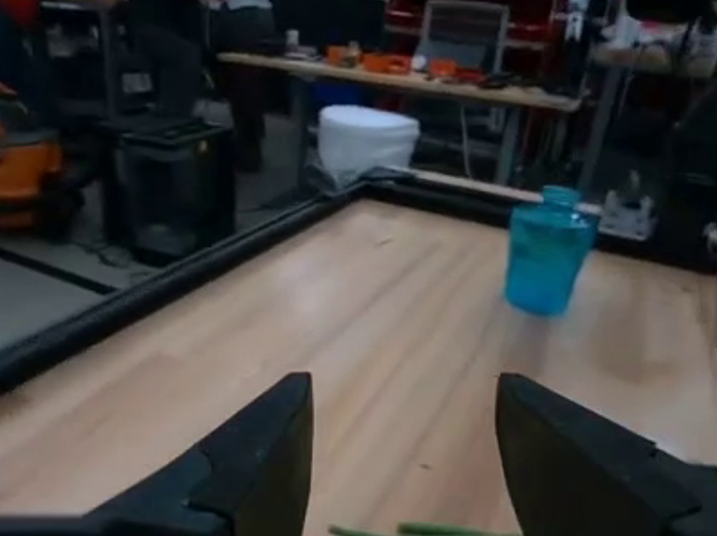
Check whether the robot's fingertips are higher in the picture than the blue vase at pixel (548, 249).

No.

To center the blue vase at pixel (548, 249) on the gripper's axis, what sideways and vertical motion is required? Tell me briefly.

Move 13.8cm right and 6.3cm down.

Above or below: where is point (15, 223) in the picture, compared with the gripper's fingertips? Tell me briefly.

In the picture, point (15, 223) is above the gripper's fingertips.

